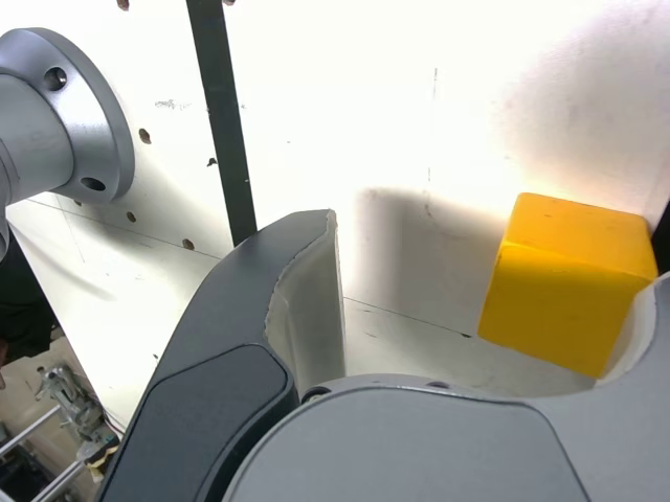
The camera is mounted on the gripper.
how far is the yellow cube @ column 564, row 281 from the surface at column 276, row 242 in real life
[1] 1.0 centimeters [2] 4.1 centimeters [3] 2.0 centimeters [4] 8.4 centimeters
[4] 8.4 centimeters
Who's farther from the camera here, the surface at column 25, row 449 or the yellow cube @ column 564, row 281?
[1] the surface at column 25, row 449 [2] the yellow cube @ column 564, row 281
[1] the surface at column 25, row 449
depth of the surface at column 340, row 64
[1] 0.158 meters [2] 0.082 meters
[1] 0.158 meters
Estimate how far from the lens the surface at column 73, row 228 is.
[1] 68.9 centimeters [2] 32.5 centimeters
[2] 32.5 centimeters
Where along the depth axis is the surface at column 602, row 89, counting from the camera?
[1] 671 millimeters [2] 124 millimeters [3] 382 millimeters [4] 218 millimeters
[2] 124 millimeters
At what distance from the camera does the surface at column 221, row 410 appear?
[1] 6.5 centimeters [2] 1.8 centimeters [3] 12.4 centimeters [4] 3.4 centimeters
[1] 6.5 centimeters
